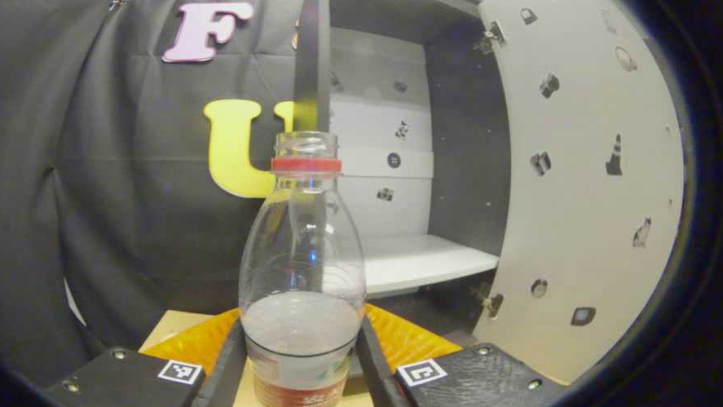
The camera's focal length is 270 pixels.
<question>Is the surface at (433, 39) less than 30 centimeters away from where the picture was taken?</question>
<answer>no</answer>
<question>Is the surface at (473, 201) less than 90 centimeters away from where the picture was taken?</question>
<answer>yes</answer>
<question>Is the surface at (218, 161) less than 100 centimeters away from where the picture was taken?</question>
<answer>yes</answer>
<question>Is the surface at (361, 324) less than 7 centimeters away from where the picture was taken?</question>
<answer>no</answer>
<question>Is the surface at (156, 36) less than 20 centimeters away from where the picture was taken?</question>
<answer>no</answer>
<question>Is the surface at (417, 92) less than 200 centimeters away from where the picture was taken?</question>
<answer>yes</answer>
